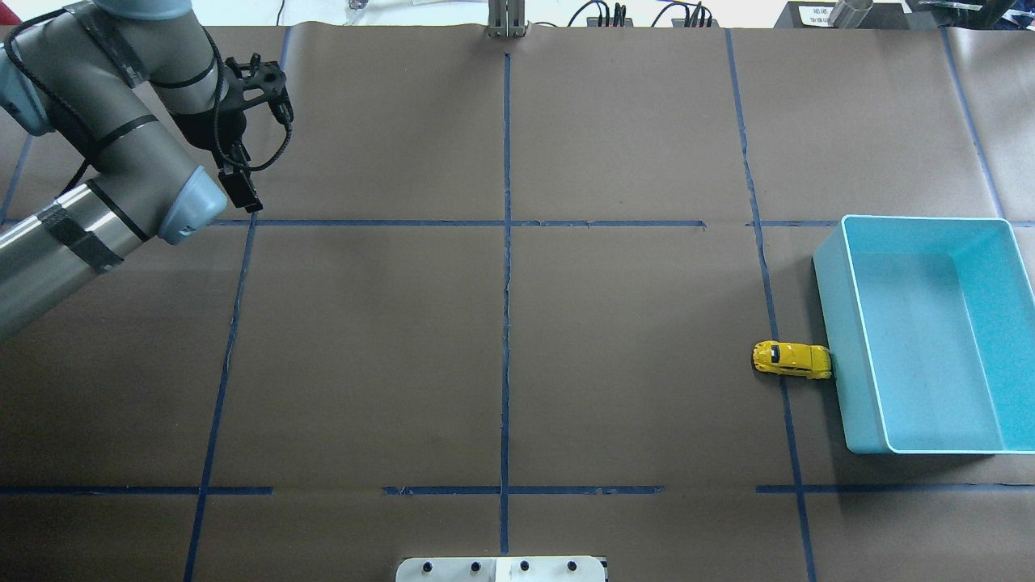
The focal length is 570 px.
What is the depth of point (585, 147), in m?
0.946
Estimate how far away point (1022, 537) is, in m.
0.740
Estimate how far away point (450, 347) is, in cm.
82.5
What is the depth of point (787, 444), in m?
0.783
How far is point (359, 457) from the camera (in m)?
0.768
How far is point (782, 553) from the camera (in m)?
0.732
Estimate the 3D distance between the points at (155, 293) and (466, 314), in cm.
47.0
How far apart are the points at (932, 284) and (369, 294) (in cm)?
85.6
